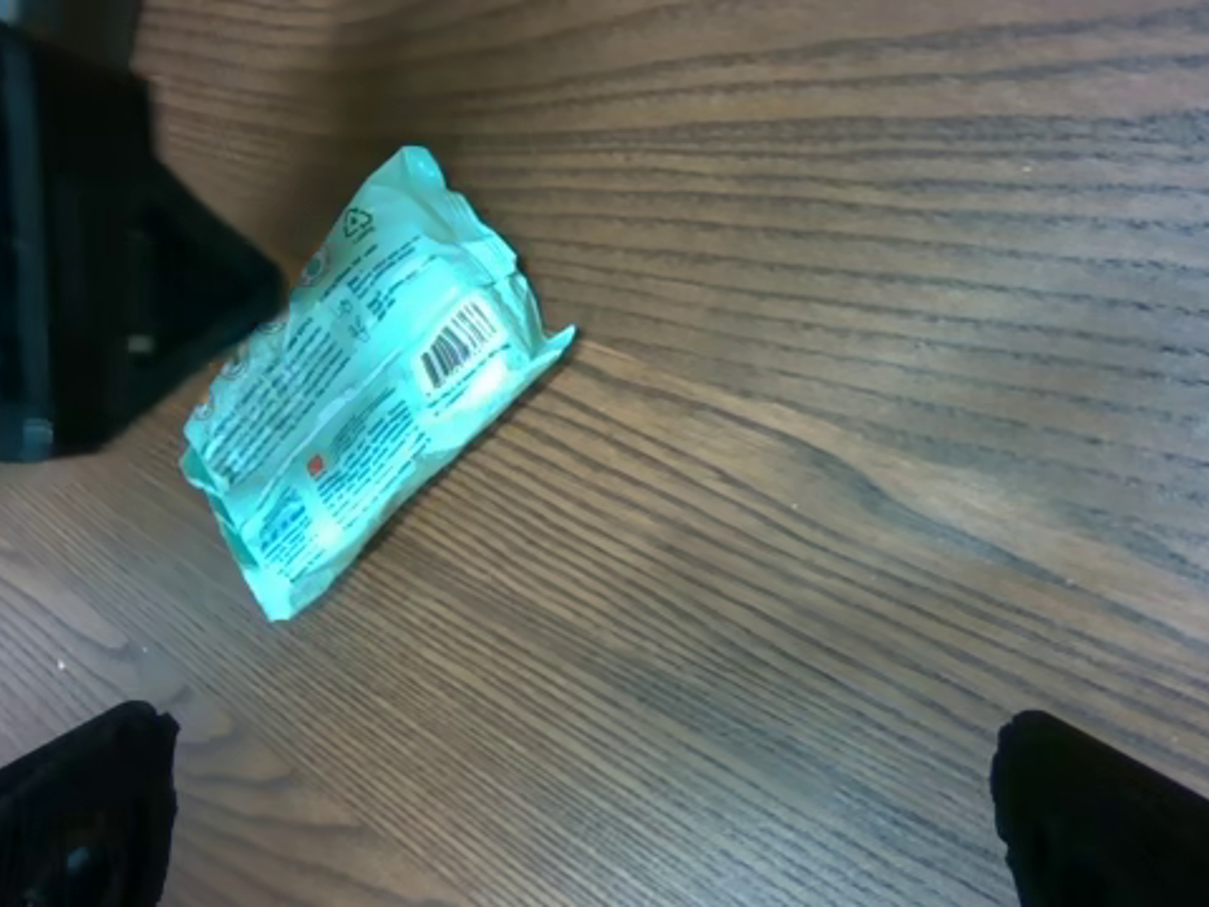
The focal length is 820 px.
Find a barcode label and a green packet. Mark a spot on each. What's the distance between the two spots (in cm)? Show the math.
Barcode label: pixel (469, 331), depth ≈ 21.4 cm
Green packet: pixel (368, 381), depth ≈ 22.8 cm
Difference in the image plane ≈ 3.3 cm
Depth difference = 22.8 - 21.4 = 1.4 cm
Total distance = √(difference in the image plane² + depth difference²) = √(3.3² + 1.4²) = 3.6 cm
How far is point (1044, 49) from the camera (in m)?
0.168
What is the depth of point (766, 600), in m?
0.194
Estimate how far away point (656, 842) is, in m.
0.207
